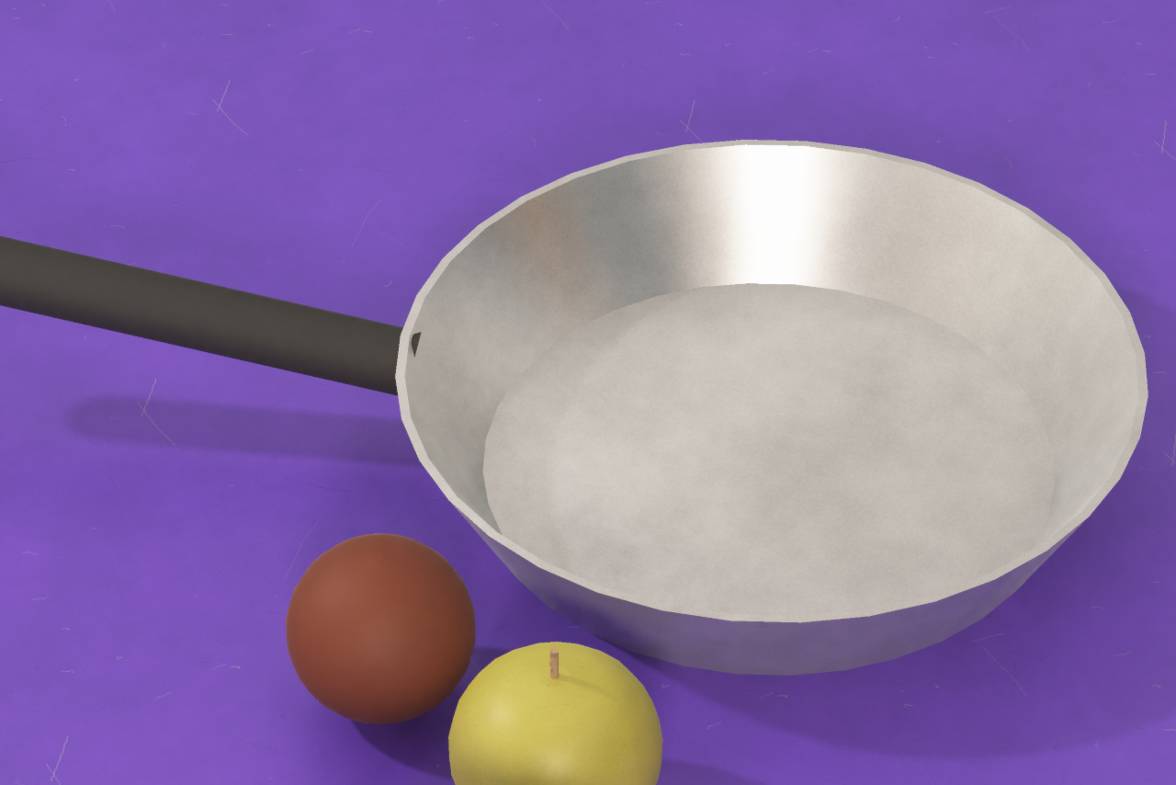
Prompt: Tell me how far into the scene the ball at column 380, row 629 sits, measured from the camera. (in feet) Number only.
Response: 4.2

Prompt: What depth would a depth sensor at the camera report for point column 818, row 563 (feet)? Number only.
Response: 4.5

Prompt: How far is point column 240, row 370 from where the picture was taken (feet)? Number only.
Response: 4.7

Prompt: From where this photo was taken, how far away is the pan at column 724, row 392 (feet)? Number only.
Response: 4.7

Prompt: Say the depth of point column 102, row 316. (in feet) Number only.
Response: 4.5

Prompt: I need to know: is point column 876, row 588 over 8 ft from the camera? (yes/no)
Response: No

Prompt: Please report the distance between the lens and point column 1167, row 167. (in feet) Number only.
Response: 5.0

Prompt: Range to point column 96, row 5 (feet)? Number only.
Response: 5.3

